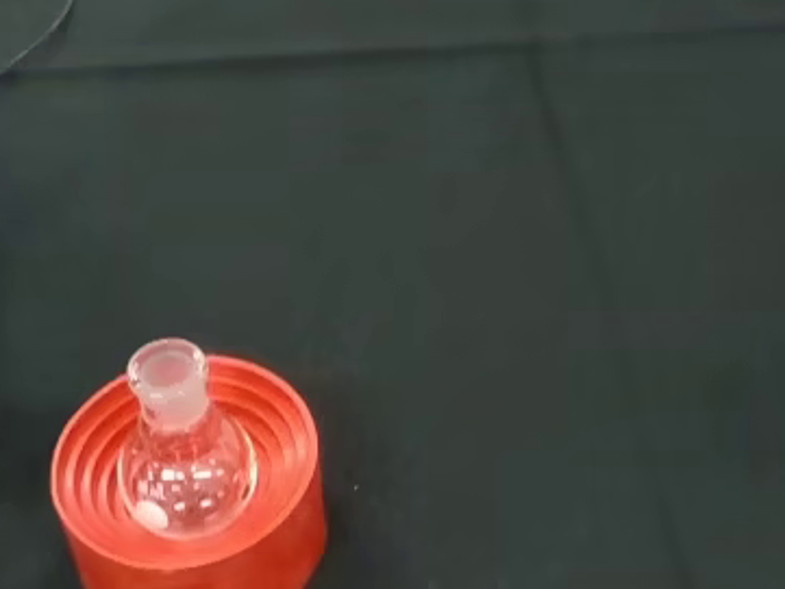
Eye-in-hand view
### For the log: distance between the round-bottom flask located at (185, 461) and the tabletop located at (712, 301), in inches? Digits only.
10.1

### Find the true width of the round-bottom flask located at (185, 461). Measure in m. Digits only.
0.041

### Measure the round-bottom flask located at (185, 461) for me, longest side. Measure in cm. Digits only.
6.9

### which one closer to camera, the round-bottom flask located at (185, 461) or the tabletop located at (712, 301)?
round-bottom flask

